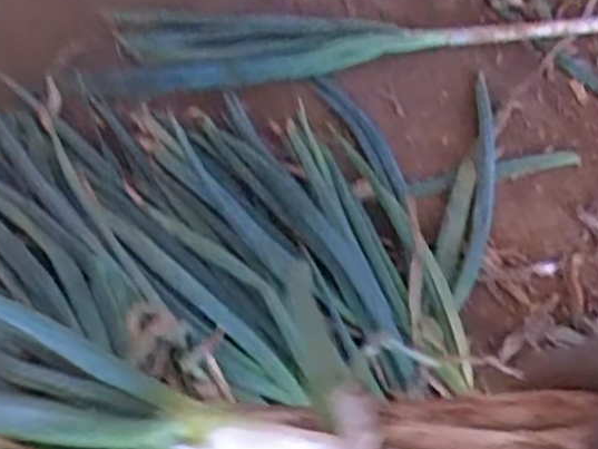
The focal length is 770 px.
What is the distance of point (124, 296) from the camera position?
0.726 metres

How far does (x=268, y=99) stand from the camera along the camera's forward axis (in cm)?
100.9

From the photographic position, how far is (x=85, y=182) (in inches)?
35.83

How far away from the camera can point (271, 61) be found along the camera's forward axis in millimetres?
1045

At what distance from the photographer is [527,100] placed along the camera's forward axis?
3.373 feet

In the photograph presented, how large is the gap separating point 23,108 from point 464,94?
585mm

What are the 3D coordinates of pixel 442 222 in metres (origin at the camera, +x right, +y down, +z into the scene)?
(0.178, -0.003, 0.952)

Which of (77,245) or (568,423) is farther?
(77,245)

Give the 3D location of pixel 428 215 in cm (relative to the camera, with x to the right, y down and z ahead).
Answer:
(16.2, -1.1, 96.5)

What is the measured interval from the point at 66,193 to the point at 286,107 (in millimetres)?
308

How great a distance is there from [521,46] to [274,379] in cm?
64.1

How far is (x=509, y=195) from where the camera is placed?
958 mm

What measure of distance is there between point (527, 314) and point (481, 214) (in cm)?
13.5

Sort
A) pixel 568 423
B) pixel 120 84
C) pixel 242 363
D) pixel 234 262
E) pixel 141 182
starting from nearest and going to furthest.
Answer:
1. pixel 568 423
2. pixel 242 363
3. pixel 234 262
4. pixel 141 182
5. pixel 120 84

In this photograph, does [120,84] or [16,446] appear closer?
[16,446]

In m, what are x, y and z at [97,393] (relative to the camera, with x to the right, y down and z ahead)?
(-0.124, 0.104, 0.474)

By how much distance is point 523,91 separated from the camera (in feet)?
3.396

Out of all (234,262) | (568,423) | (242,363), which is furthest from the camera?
(234,262)

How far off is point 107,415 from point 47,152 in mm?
538

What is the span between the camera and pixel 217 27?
109.0 cm

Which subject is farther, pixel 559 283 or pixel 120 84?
pixel 120 84

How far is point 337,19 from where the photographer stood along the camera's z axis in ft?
3.635

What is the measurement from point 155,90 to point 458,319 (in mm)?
497
